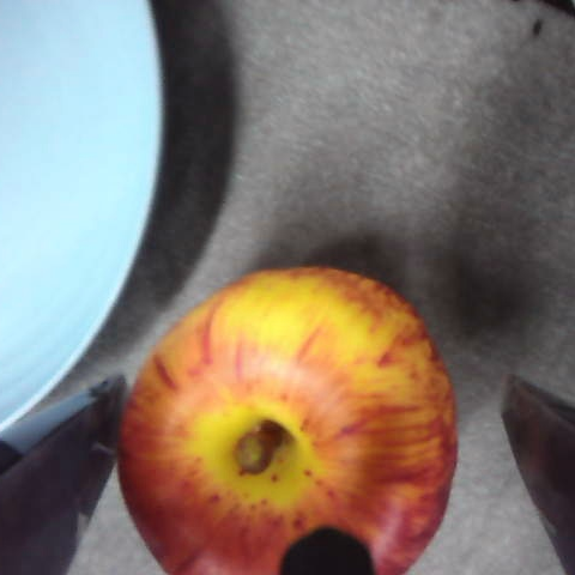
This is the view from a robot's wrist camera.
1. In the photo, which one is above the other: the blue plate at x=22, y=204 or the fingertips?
The blue plate at x=22, y=204
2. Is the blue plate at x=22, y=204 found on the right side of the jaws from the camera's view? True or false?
False
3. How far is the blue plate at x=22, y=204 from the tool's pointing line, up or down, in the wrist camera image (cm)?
Up by 4 centimetres
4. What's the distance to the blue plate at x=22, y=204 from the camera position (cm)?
17 centimetres
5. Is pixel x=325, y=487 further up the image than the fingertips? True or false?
False
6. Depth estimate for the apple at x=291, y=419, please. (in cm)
10 centimetres
